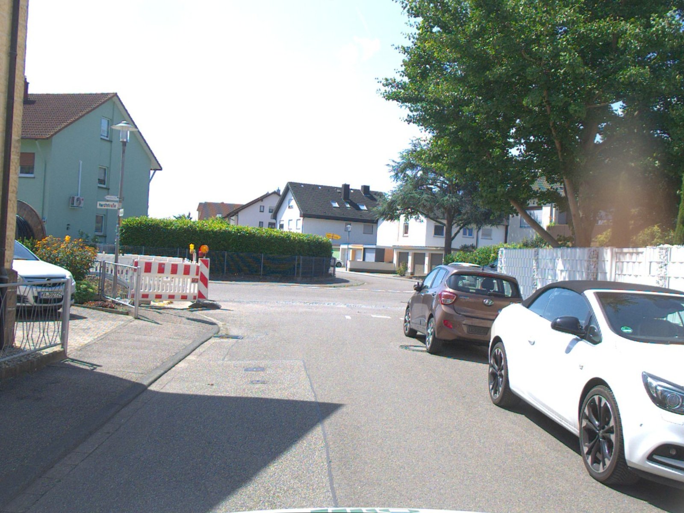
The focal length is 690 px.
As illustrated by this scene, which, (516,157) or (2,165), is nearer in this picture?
(2,165)

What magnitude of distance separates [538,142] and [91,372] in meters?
11.0

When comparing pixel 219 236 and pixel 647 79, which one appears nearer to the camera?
pixel 647 79

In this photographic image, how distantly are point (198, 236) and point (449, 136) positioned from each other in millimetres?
17938

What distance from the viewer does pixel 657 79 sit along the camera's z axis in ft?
44.0

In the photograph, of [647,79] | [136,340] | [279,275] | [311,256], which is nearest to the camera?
[136,340]

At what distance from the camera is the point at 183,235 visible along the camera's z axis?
31754mm

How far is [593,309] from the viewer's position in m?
6.09

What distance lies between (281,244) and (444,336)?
24.4 metres

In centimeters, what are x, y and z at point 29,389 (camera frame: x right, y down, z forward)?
(-314, 127, 688)

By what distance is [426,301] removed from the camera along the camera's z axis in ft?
38.8

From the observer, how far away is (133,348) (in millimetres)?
10131

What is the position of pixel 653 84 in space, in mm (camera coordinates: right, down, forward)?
(5871, -3095, 13107)

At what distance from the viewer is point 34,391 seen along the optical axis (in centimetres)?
678

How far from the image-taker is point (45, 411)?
6.27 m

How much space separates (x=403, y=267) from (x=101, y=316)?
4667 centimetres

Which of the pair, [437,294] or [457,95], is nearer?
[437,294]

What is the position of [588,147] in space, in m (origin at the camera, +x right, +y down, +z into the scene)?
(5.91, -2.48, 16.66)

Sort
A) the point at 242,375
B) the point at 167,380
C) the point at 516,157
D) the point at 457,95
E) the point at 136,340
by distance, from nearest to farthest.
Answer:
the point at 167,380 < the point at 242,375 < the point at 136,340 < the point at 457,95 < the point at 516,157

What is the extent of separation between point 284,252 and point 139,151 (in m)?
14.6

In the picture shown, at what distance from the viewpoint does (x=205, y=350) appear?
433 inches

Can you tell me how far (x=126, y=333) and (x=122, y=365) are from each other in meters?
3.01

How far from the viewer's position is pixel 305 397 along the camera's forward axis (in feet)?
24.2
